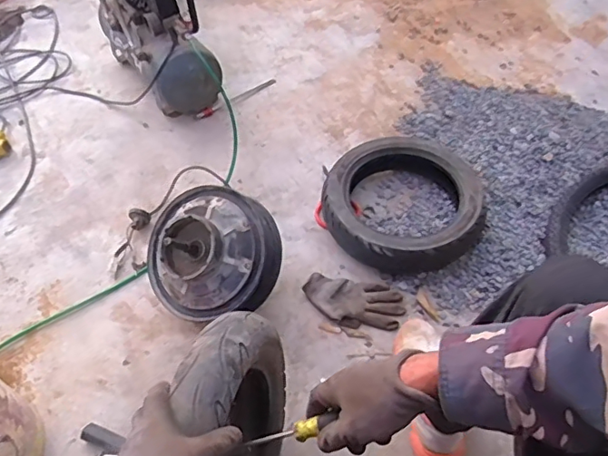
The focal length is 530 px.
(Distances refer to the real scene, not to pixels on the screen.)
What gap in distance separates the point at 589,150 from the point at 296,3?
1060 millimetres

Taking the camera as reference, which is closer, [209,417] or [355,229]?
[209,417]

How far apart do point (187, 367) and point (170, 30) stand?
95.9 cm

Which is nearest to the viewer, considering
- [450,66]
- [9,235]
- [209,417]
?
[209,417]

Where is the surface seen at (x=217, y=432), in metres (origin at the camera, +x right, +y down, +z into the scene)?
(-0.087, 0.210, 0.531)

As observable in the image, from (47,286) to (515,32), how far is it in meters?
1.54

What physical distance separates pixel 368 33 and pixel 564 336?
146.2 cm

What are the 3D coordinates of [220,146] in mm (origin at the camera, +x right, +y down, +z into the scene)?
(-207, -202, 1371)

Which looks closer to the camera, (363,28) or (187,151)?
(187,151)

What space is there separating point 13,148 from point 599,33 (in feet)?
5.74

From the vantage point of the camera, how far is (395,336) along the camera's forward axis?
3.360 feet

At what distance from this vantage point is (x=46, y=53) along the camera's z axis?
1.68 meters

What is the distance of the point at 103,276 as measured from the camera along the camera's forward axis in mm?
1137

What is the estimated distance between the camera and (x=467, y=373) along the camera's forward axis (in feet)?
1.40

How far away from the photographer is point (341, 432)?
1.592 feet

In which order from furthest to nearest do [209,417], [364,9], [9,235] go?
[364,9]
[9,235]
[209,417]

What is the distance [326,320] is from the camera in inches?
42.01

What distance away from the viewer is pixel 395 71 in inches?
61.99

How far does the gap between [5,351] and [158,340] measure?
0.29 meters

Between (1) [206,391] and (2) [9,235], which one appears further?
(2) [9,235]

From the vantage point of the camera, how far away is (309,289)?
3.622 ft

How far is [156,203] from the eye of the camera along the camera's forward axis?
49.62 inches

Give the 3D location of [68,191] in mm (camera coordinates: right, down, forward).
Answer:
(-561, -83, 1306)
